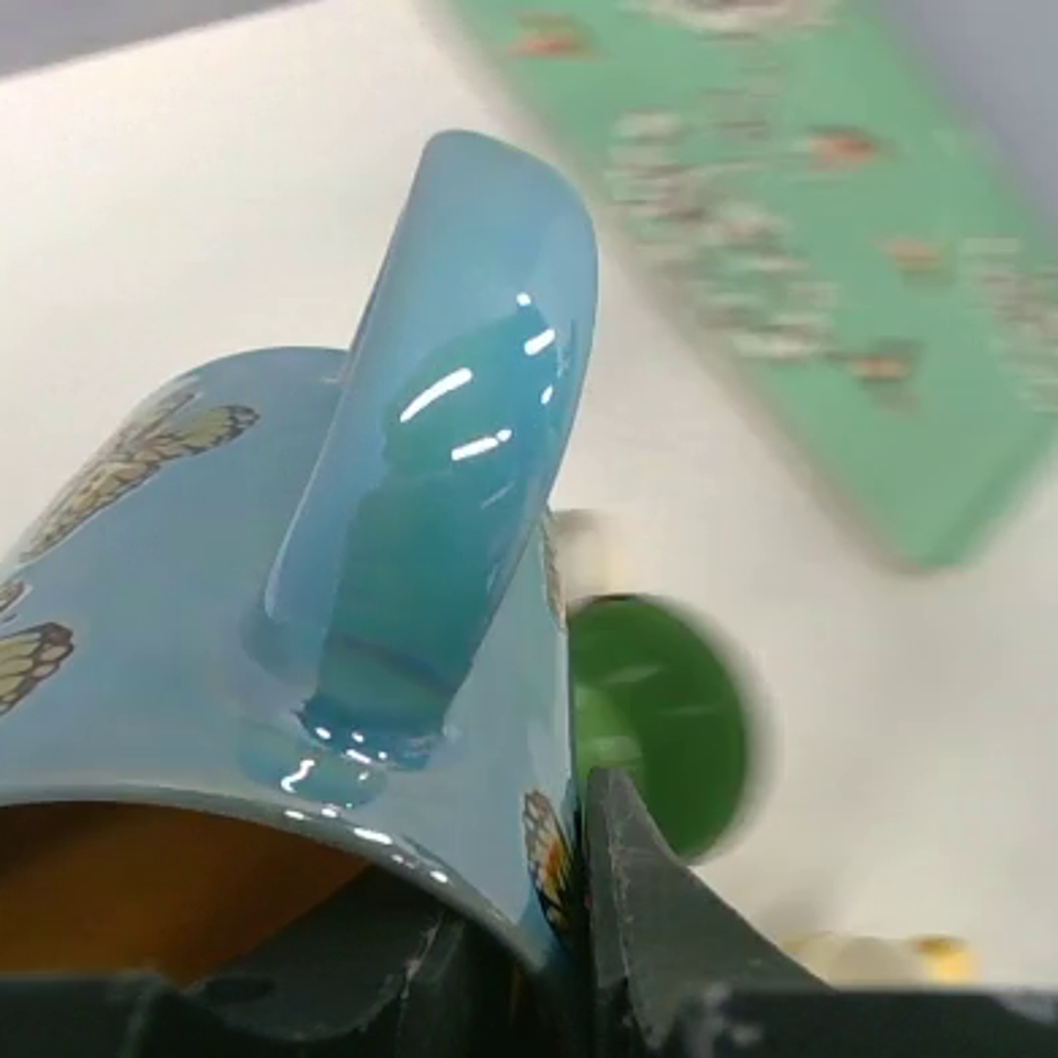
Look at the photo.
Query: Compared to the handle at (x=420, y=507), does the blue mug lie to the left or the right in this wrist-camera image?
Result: left
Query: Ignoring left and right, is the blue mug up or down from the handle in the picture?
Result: down
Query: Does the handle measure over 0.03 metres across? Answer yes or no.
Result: no
